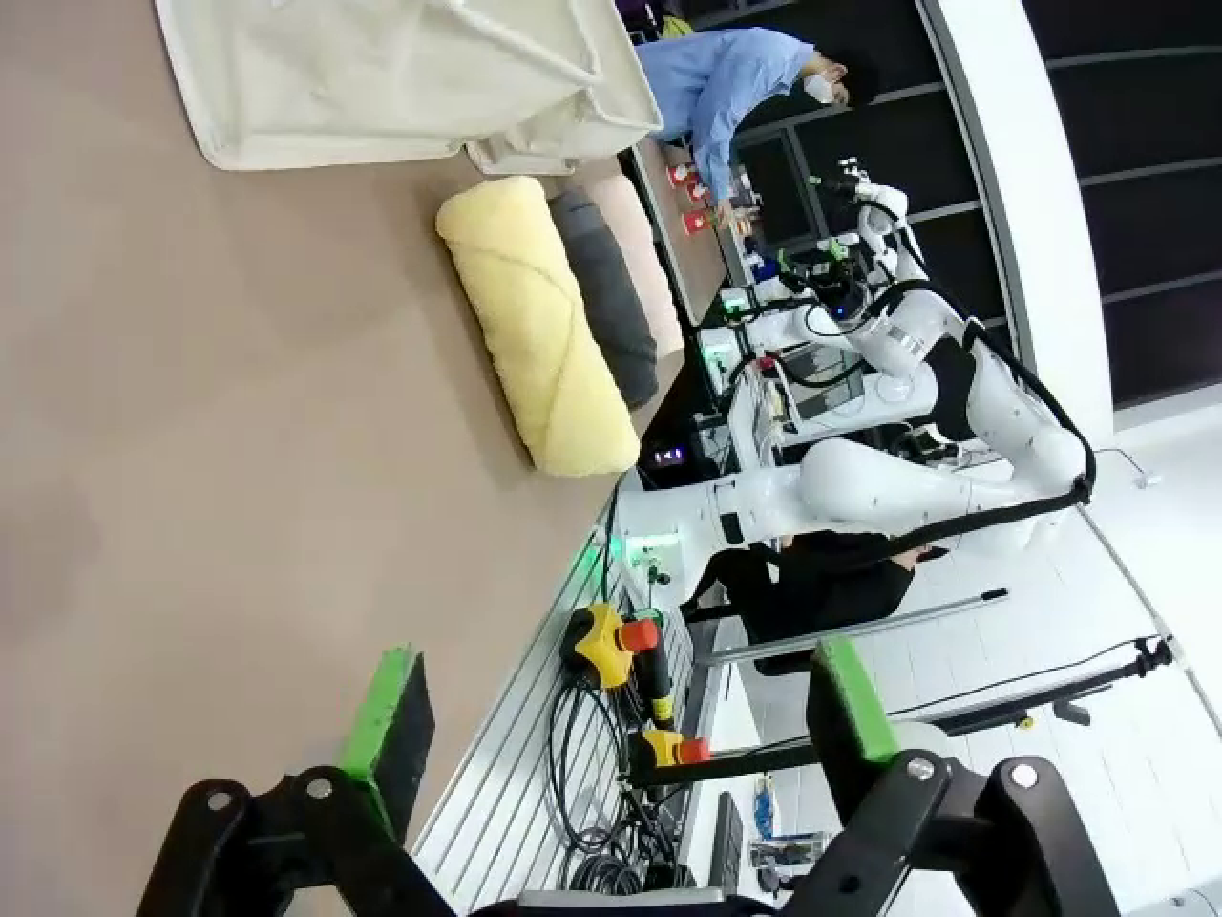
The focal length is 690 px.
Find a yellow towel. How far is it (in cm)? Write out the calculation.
Pixel: (539, 325)
Opposite edges: (479, 185), (593, 475)
Apparent size = sqrt((593 - 479)^2 + (475 - 185)^2) = 312 px
Physical size: about 21.6 cm
Distance = focal length * physical size / apparent size = 690 * 21.6 / 312 = 47.8 cm
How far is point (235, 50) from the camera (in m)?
0.238
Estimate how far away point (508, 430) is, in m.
0.496
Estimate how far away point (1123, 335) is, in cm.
330.1
